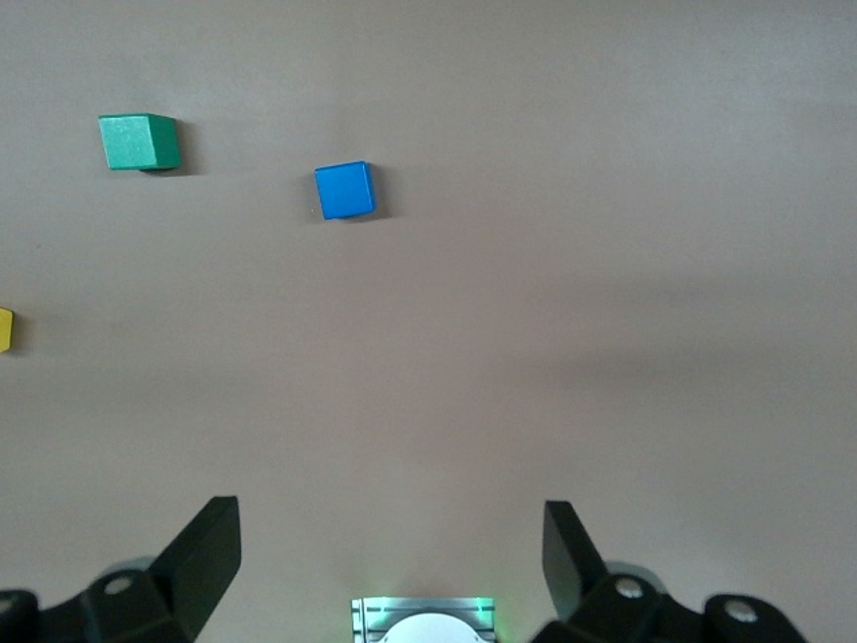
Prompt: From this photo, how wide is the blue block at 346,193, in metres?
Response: roughly 0.052 metres

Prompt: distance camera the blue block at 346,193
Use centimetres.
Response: 50.6 centimetres or so.

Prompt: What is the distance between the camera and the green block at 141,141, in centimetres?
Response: Somewhere near 49.0 centimetres.

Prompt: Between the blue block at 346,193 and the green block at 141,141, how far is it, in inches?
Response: Approximately 7.9 inches.

